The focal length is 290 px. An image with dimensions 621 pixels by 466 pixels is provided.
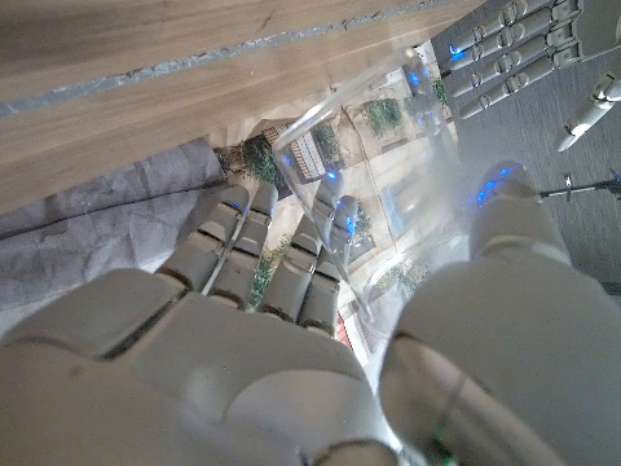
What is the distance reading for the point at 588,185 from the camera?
1675mm

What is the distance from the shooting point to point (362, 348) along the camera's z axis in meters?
0.648

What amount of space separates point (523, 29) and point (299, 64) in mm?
247

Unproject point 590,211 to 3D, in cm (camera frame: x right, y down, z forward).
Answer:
(157.4, -10.7, 172.3)

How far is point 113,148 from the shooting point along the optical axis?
1.041 ft

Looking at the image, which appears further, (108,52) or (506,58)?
(506,58)

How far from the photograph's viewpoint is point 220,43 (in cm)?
22.8

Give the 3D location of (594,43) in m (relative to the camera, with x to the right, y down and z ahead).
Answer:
(0.275, -0.170, 0.303)

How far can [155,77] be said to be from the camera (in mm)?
222

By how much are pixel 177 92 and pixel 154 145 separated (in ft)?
0.485

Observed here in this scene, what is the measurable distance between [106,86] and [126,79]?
0.54 inches

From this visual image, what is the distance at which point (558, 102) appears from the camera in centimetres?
162.2

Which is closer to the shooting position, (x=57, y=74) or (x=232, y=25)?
(x=57, y=74)

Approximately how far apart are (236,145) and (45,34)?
1.276 feet

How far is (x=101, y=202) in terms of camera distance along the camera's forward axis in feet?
1.277

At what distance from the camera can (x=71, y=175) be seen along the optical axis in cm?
33.0

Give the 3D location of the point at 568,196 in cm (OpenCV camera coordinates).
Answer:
(147.4, -19.2, 174.7)

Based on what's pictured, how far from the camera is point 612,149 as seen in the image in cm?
156.9

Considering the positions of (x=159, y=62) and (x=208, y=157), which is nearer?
(x=159, y=62)

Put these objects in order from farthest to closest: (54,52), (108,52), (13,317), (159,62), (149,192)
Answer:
1. (149,192)
2. (13,317)
3. (159,62)
4. (108,52)
5. (54,52)

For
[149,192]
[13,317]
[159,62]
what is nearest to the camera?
[159,62]

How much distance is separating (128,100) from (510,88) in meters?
0.399

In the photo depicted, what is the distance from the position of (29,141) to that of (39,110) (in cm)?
4.6
